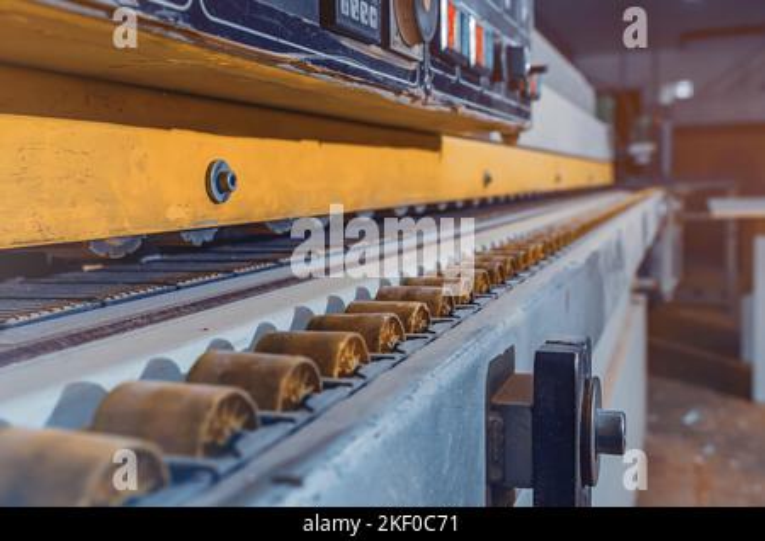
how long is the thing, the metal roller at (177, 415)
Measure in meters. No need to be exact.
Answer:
~0.05 m.
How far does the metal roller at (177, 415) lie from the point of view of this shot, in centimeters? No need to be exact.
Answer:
~43 cm.
